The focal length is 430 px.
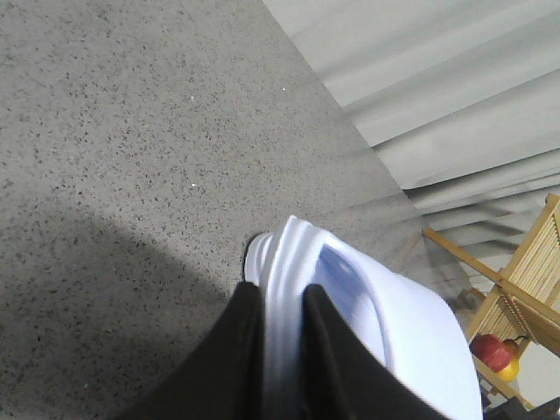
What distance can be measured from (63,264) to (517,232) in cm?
114.3

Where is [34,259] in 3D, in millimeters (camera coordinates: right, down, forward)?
(-125, 34, 222)

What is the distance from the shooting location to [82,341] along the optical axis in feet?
0.759

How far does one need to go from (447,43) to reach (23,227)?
574mm

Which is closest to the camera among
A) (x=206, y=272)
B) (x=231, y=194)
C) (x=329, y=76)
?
(x=206, y=272)

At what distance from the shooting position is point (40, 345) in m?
0.213

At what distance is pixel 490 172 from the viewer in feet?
3.058

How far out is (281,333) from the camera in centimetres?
9.8

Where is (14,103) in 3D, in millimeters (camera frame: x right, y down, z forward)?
(-143, -48, 234)

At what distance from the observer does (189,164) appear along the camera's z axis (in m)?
0.345

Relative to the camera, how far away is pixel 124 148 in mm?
292

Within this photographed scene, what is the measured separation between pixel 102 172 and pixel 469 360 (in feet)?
0.737

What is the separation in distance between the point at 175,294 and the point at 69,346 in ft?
0.264

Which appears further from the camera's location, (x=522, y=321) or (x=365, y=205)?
(x=522, y=321)

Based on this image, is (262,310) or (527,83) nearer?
(262,310)

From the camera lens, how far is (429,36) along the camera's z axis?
608 millimetres

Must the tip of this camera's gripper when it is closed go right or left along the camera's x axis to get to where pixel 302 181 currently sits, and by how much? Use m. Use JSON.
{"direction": "right", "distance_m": 0.027}

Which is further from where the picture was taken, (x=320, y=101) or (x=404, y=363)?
(x=320, y=101)

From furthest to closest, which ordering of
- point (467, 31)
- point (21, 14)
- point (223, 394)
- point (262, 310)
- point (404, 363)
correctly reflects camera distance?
point (467, 31)
point (21, 14)
point (404, 363)
point (262, 310)
point (223, 394)

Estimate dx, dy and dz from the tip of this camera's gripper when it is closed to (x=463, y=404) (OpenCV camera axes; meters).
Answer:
(0.060, 0.036, 0.025)

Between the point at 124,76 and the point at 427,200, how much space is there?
0.848 m

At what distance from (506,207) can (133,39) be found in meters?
0.973

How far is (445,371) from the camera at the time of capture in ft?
0.463

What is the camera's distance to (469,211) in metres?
1.055

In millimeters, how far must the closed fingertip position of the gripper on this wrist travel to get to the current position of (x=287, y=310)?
15

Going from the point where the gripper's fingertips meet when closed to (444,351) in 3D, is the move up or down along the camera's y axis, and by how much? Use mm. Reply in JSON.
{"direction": "down", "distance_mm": 20}

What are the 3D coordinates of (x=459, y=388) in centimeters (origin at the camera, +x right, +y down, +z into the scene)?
(5.9, 6.5, 14.3)
